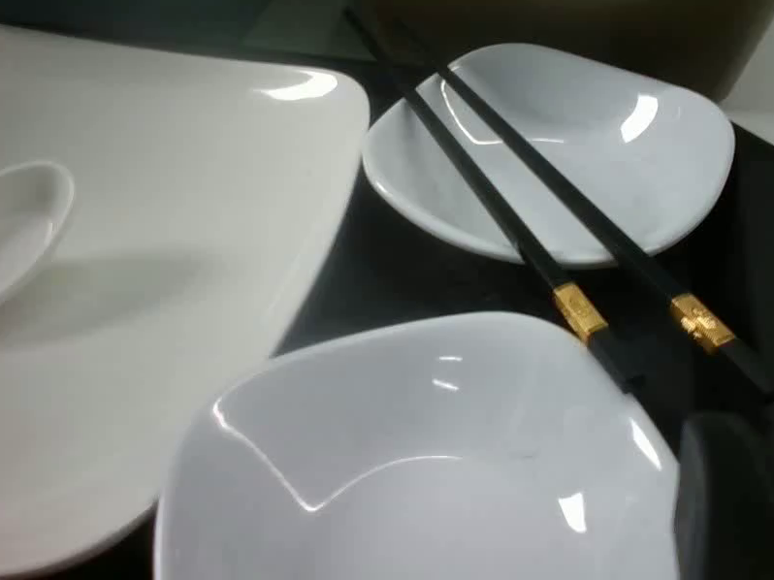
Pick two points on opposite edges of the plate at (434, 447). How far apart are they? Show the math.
Physical size ≈ 12.5 cm
Opposite edges: (181, 446), (666, 446)
Size in the image = 666 - 181 = 485 px
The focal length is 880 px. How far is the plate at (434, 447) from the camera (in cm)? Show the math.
Depth = focal length · physical size / size in the image = 880 · 12.5 / 485 = 22.7 cm
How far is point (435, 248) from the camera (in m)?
0.324
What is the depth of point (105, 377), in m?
0.269
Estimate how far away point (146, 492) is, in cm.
21.9
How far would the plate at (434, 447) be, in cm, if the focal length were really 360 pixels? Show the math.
Depth = focal length · physical size / size in the image = 360 · 12.5 / 485 = 9.3 cm
